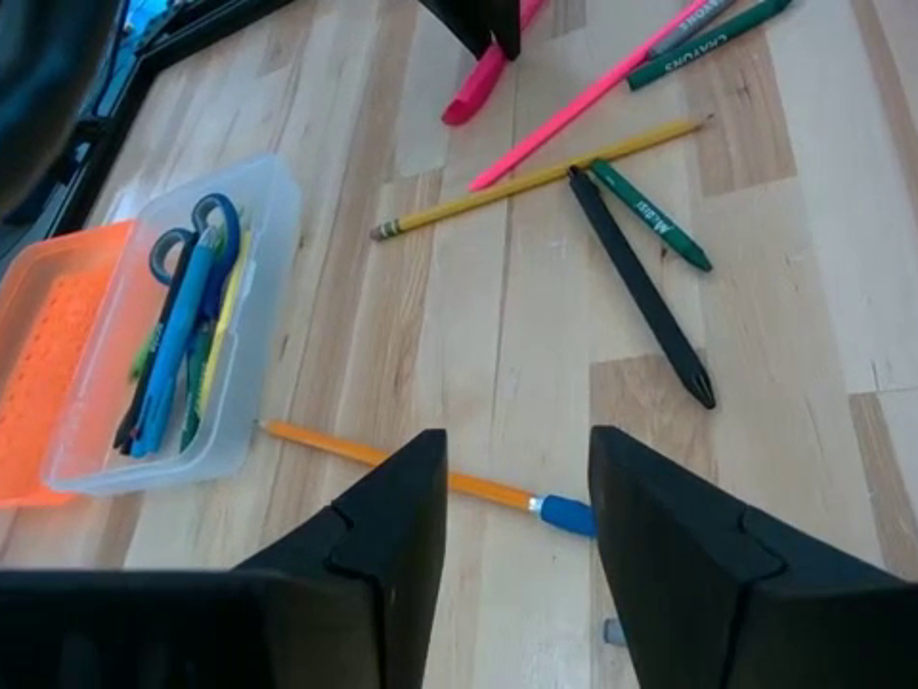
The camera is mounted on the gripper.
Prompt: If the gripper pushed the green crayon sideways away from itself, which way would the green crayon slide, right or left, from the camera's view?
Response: right

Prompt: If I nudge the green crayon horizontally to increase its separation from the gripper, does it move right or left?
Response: right

